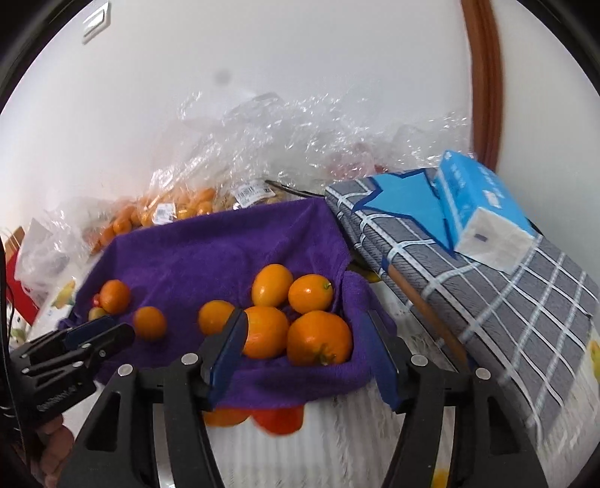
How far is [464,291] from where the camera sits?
0.137 metres

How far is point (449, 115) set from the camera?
35.0cm

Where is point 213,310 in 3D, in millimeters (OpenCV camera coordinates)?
(-71, 43, 165)

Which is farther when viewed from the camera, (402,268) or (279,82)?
(279,82)

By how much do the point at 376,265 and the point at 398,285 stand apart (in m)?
0.034

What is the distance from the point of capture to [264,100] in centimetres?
32.7

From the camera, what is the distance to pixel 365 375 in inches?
4.90

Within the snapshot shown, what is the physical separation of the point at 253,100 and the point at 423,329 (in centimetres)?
41.1

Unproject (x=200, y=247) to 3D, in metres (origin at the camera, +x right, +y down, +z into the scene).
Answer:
(-0.134, -0.010, 0.276)

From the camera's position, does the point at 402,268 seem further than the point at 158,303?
No

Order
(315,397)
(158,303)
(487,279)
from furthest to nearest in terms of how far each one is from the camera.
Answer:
(158,303) > (487,279) > (315,397)

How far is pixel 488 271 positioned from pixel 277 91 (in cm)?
40.4

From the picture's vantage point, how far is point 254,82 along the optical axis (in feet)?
1.015

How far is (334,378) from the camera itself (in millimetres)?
119

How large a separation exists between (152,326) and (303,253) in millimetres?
164

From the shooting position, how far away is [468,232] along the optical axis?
0.553 feet

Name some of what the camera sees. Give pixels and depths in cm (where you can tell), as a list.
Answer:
- single orange (150, 323): 16.3 cm
- purple towel (225, 252): 25.9 cm
- blue tissue pack (484, 210): 14.9 cm
- grey checked cloth (525, 300)

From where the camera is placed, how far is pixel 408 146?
0.356 metres
